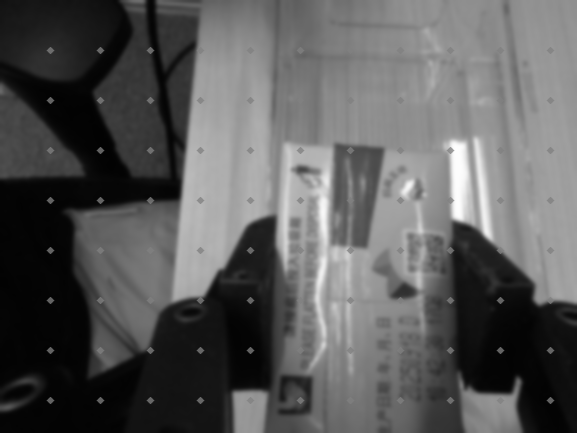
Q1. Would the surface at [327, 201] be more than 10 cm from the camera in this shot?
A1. no

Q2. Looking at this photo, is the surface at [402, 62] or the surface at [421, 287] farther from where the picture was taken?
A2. the surface at [402, 62]

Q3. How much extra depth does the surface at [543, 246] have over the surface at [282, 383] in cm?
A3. 21.4 cm

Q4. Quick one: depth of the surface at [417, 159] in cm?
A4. 7.5 cm

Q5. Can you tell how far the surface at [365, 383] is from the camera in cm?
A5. 6.7 cm

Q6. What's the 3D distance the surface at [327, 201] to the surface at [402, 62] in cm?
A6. 30.6 cm

